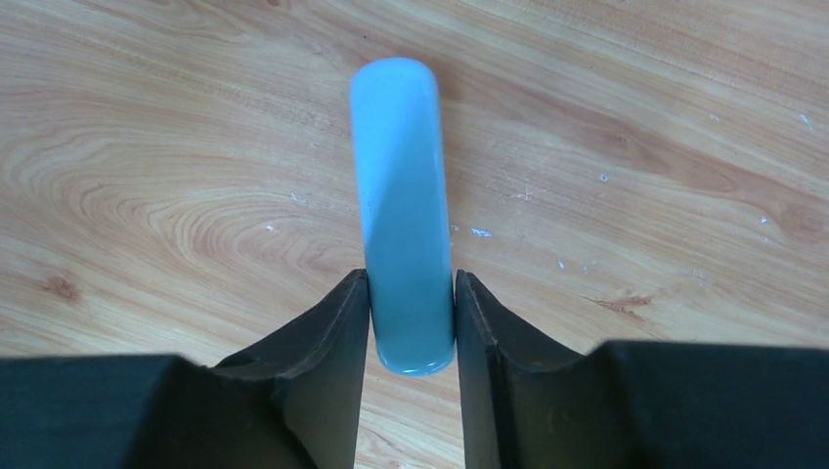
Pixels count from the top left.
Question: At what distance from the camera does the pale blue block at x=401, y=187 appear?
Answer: Around 129mm.

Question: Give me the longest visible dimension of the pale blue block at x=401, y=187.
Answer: Around 102mm.

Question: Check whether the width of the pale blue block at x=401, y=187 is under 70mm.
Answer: Yes.

